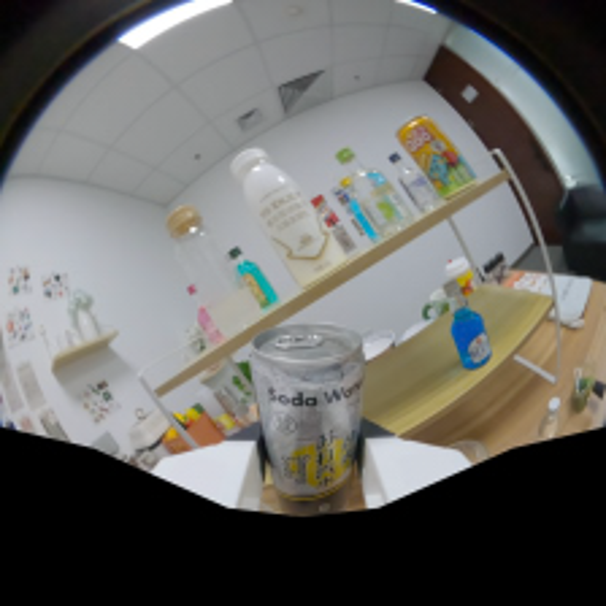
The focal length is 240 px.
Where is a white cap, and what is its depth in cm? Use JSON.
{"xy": [242, 166], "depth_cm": 19.1}
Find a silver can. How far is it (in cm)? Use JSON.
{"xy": [307, 380], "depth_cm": 8.0}
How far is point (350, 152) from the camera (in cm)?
19.1
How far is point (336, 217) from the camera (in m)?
1.90
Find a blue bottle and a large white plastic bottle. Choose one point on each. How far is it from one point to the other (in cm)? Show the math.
Blue bottle: at (250, 271), depth: about 31.3 cm
Large white plastic bottle: at (282, 212), depth: about 18.7 cm
Gap across the image: about 6.4 cm
Depth gap = 31.3 - 18.7 = 12.6 cm
Distance = sqrt(gap across the image^2 + depth gap^2) = sqrt(6.4^2 + 12.6^2) = 14.1 cm
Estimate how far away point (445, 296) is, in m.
0.58
